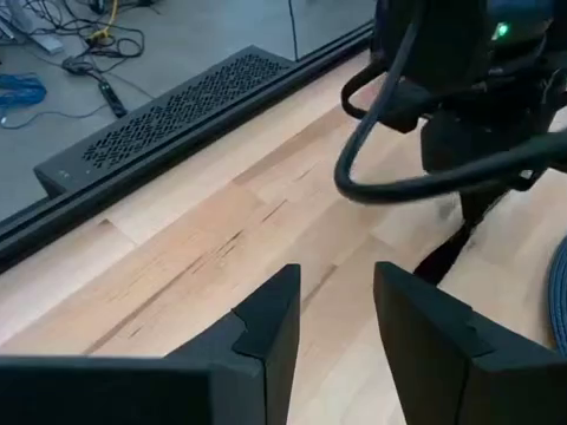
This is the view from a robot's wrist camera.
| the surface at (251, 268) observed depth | 30 cm |
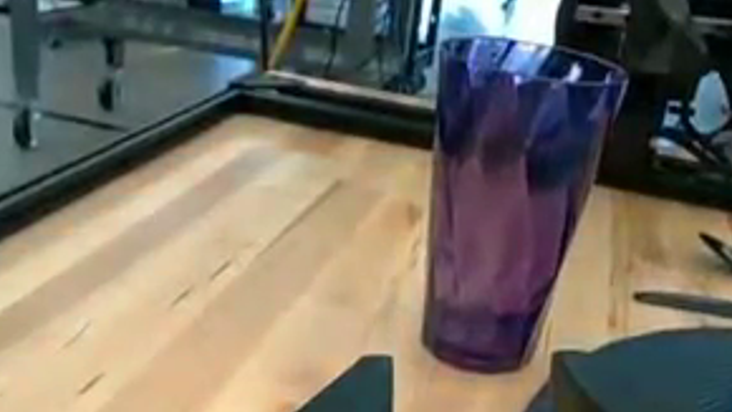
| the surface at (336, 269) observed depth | 52 cm |
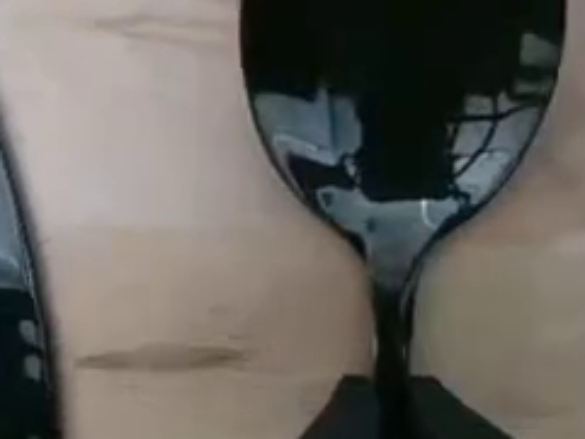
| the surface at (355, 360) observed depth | 11 cm |
